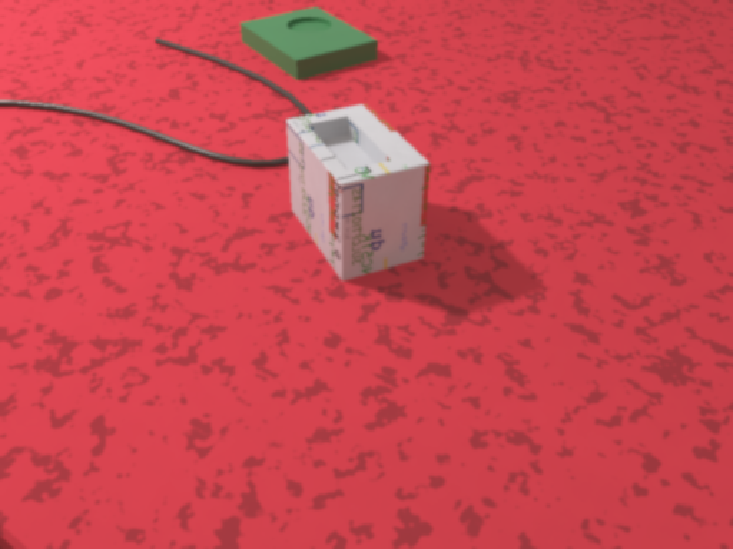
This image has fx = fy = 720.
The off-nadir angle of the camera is 51 deg.
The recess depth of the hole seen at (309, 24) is 4 mm.
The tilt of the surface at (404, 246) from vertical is 0 deg.
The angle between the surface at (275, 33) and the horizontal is 0 deg.
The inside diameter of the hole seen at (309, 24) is 32 mm.
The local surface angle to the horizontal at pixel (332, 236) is 90 deg.
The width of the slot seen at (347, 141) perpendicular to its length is 20 mm.
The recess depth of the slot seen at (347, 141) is 9 mm.
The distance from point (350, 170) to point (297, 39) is 241 mm.
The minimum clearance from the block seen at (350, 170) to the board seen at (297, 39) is 144 mm.
